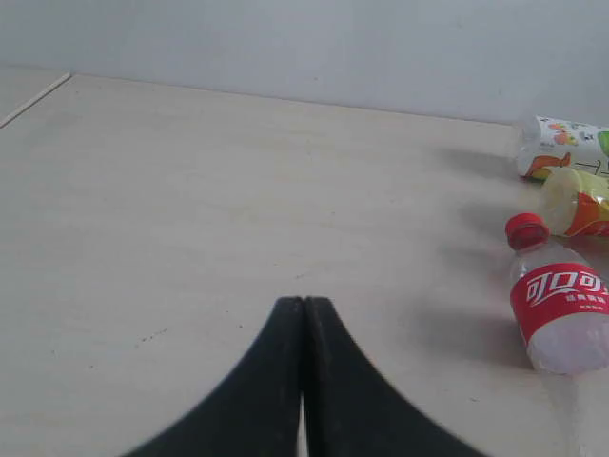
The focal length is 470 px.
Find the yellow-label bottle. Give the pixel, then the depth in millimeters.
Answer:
(577,202), 417 millimeters

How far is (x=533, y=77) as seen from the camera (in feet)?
2.055

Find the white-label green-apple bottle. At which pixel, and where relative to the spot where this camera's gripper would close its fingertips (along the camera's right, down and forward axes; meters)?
[560,149], offset (0.274, -0.094, 0.385)

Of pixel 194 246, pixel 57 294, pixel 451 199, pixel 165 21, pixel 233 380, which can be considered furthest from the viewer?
pixel 165 21

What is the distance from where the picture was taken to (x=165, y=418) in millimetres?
277

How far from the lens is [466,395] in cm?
30.7

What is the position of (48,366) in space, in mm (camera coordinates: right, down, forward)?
(-160, 100, 297)

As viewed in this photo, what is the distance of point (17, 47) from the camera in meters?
0.642

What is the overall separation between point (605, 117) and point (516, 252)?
0.372 metres

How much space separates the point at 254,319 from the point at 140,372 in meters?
0.083

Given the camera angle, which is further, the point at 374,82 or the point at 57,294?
the point at 374,82

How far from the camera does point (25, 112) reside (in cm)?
56.4

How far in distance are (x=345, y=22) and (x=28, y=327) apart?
484 mm

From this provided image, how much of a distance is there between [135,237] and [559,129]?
447 millimetres

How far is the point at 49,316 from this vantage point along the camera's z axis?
0.328 metres

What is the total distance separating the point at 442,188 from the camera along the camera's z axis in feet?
1.662

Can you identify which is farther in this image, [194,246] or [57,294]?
[194,246]

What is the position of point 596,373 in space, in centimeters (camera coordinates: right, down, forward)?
(20.5, 11.6, 33.0)

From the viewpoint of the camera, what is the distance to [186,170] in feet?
1.609

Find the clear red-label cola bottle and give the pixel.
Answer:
(557, 304)
